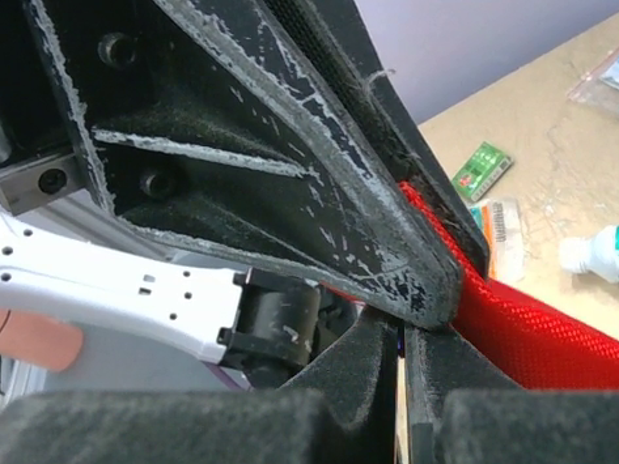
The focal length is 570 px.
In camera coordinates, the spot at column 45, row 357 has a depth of 81 cm.
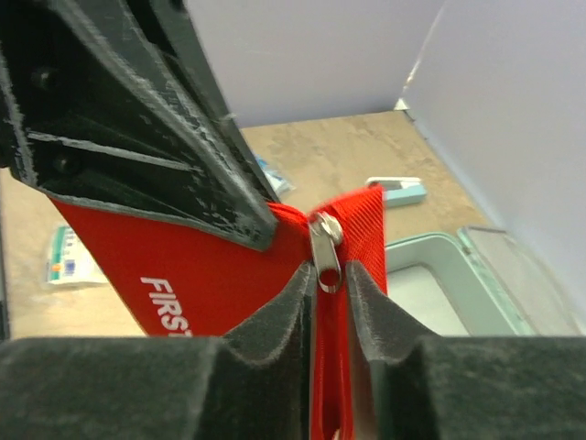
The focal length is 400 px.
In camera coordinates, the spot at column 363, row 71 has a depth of 76 cm.
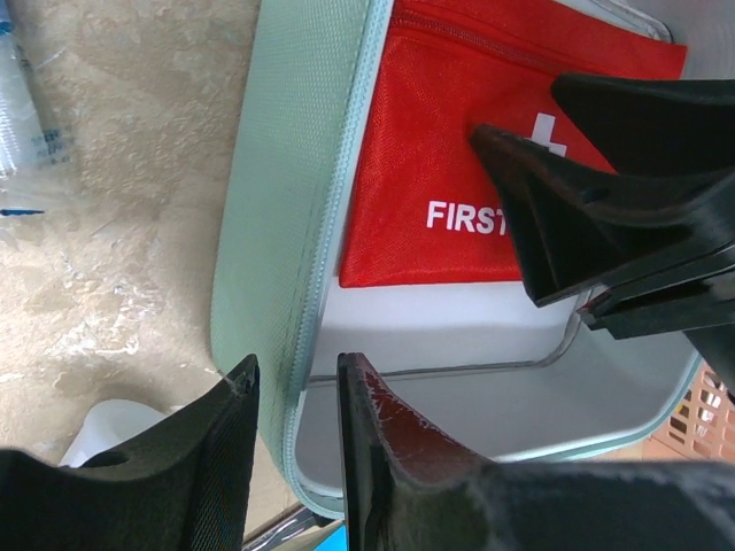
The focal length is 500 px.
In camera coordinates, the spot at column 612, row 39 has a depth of 25 cm.
